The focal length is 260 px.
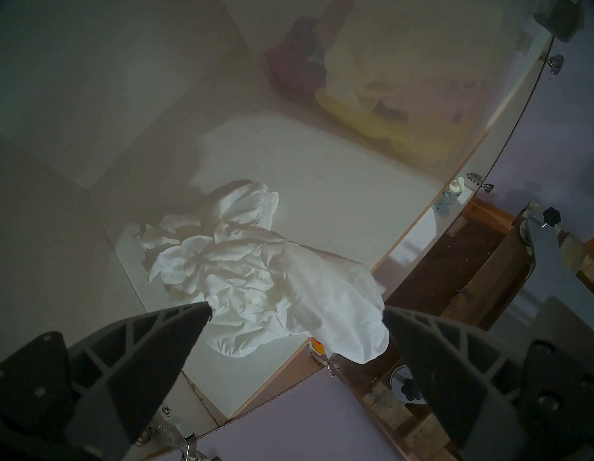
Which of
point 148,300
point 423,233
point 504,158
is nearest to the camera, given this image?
point 148,300

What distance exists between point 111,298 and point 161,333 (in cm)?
31.6

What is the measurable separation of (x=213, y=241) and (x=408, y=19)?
0.913 ft

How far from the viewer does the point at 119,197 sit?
17.78 inches

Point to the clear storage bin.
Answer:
(399, 94)

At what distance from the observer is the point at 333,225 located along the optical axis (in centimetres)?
31.6

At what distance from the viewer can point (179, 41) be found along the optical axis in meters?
0.45

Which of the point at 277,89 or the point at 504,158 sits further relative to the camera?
the point at 504,158

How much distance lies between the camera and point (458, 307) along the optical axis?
771 mm

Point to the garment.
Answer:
(297,310)

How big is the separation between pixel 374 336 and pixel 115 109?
1.872 feet

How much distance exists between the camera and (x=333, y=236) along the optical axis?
31.1 centimetres

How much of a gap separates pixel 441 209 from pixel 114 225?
3.588 feet

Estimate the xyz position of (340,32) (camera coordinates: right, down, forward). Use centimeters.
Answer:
(4.2, -19.1, 23.1)

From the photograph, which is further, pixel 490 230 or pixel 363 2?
pixel 490 230

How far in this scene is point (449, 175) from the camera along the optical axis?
0.990 feet

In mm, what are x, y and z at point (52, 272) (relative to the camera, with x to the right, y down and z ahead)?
(-287, 48, 255)

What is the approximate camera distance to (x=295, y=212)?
0.34m

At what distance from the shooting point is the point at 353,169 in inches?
13.36
